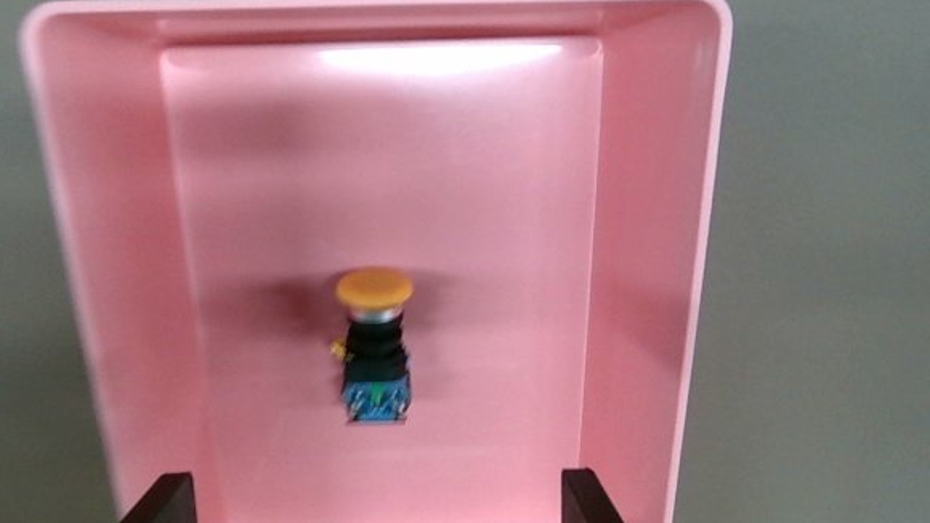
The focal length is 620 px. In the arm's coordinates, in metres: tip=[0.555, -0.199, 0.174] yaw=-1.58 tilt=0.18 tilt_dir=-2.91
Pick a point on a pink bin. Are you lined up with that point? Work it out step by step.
Pink bin: pixel (507, 148)
Going straight down, the gripper lands at: (382, 278)
Offset right in the picture: about 0.067 m
Offset up in the picture: about 0.066 m
Picture right, in the arm's axes = (cos(yaw), sin(yaw)) = (cos(-1.58), sin(-1.58)) = (-0.009, -1.000)
Picture up, in the arm's axes = (-sin(yaw), cos(yaw)) = (1.000, -0.009)
Move = offset right * picture right + offset up * picture up = 0.067 * (-0.009, -1.000) + 0.066 * (1.000, -0.009) = (0.065, -0.068) m
Target = tip + move = (0.555, -0.199) + (0.065, -0.068) = (0.620, -0.267) m
Length of the move = sqrt(0.065^2 + (-0.068)^2) = 0.094 m
Lined up (within 0.02 m)? 0.094 >= 0.02, so no
